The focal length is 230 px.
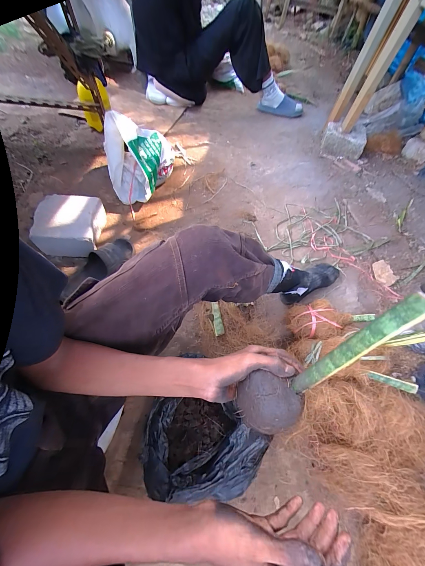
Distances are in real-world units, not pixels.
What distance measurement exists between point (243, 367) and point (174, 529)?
0.601 feet

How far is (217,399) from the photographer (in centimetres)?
33.0

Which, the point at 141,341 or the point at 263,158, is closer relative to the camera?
the point at 141,341

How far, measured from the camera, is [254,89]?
4.594 feet

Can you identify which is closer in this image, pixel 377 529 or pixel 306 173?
pixel 377 529

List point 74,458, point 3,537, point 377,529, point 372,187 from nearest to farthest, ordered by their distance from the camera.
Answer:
point 3,537
point 74,458
point 377,529
point 372,187

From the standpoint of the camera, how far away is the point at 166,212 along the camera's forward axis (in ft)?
3.139

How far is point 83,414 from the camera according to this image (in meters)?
0.422

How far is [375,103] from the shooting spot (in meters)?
1.431

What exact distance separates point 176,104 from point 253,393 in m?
1.636

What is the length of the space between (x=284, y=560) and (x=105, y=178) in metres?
1.174

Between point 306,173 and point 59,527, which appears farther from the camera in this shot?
point 306,173

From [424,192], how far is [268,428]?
1366 millimetres

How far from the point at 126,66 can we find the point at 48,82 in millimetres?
482

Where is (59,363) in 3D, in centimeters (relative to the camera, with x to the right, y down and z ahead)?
(-22.9, 12.0, 35.0)

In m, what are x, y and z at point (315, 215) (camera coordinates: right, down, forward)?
(0.431, -0.284, 0.977)

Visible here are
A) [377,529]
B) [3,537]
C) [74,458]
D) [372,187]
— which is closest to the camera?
[3,537]

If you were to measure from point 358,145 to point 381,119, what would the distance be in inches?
18.30

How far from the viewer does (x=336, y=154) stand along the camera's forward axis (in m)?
1.222

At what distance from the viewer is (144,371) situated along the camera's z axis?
13.60 inches

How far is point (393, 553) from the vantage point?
43.3cm

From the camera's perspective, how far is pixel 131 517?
0.269m

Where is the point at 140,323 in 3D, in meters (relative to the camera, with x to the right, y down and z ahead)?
(-0.119, 0.068, 0.389)
